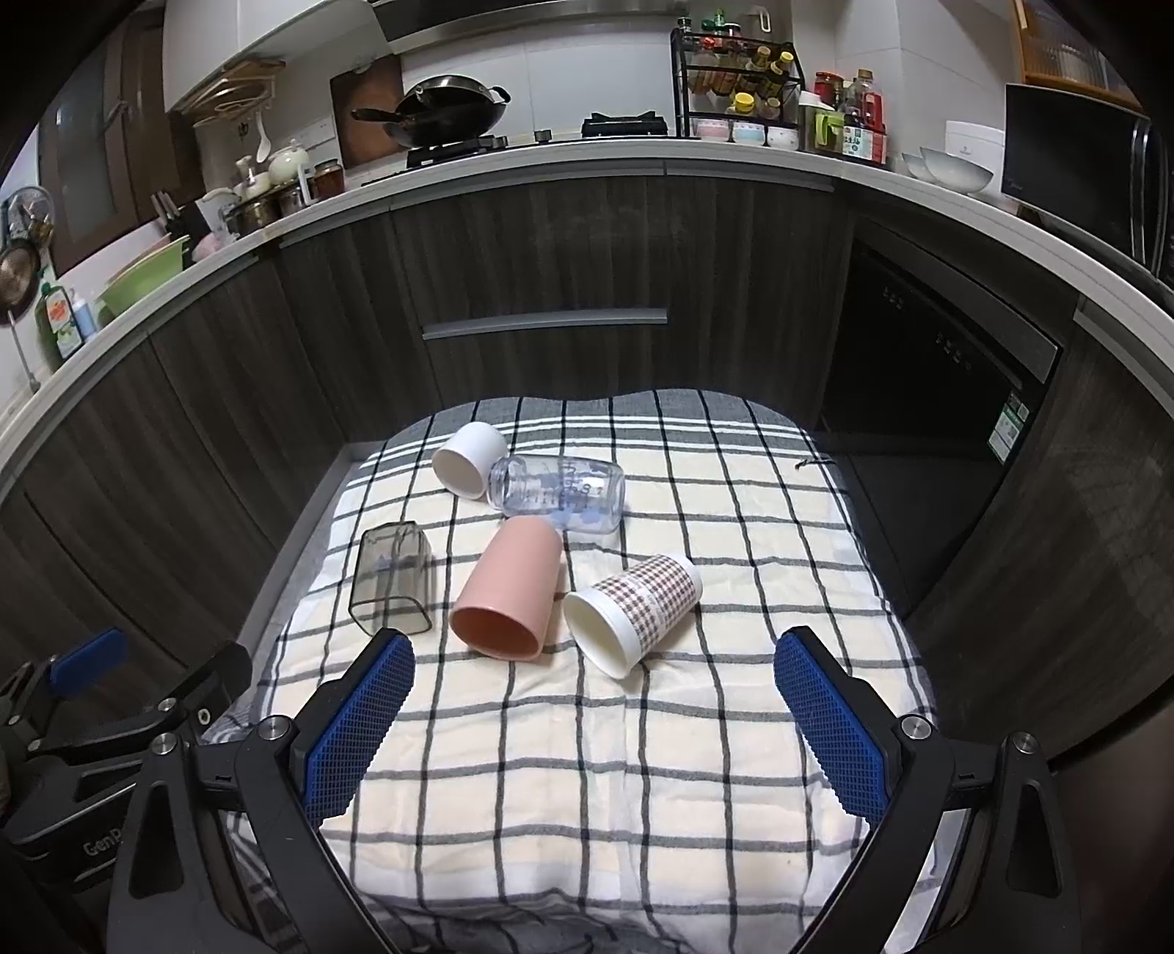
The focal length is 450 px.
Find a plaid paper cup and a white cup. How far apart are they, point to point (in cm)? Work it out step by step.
Plaid paper cup: pixel (634, 609), depth ≈ 31.0 cm
White cup: pixel (469, 458), depth ≈ 44.8 cm
Offset in the image plane ≈ 19.5 cm
Depth offset = 44.8 - 31.0 = 13.8 cm
Total distance = √(offset in the image plane² + depth offset²) = √(19.5² + 13.8²) = 23.9 cm
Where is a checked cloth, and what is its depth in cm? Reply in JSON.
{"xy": [587, 770], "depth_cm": 28.3}
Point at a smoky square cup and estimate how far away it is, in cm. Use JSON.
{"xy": [392, 579], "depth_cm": 34.9}
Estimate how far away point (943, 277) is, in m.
0.462
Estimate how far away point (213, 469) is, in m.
0.744
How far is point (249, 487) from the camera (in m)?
0.868
